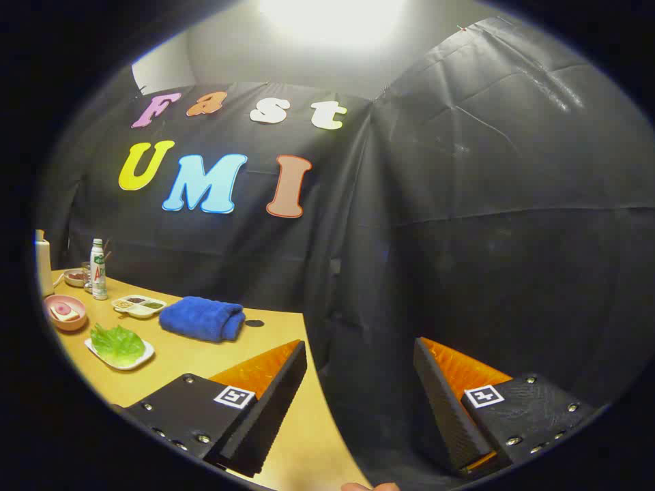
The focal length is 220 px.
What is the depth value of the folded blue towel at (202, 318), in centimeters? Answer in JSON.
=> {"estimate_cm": 43.6}
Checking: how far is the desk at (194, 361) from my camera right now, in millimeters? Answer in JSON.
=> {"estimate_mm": 318}
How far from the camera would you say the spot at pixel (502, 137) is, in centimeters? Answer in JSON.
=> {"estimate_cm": 33.3}
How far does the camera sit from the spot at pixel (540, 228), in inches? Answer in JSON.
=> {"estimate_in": 10.4}
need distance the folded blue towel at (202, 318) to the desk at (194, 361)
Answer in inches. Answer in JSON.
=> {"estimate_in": 5.4}
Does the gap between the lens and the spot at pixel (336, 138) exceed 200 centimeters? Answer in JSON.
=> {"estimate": false}
